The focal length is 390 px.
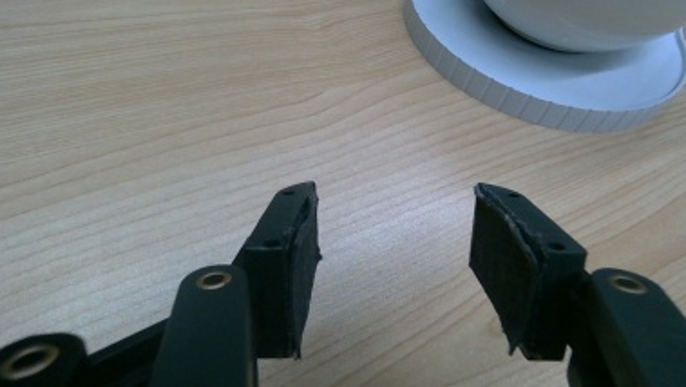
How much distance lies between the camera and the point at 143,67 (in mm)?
187

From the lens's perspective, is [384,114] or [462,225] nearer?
[462,225]

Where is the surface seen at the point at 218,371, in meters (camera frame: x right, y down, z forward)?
(-0.016, 0.023, 0.050)

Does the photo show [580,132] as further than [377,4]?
No

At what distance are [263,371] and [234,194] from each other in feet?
0.22

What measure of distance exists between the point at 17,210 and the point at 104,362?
4.53 inches

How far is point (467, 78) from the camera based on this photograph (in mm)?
197

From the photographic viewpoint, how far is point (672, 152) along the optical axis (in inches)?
7.68

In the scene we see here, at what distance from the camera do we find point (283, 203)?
9.1cm

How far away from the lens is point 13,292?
0.422ft

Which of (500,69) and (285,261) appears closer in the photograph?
(285,261)

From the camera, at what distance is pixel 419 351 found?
131 mm

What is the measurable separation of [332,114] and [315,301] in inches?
3.48

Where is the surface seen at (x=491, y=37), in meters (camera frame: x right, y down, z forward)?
(0.081, -0.085, 0.210)

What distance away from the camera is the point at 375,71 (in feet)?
0.67

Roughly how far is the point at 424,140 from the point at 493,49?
6.9 cm

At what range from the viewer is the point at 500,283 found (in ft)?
0.28
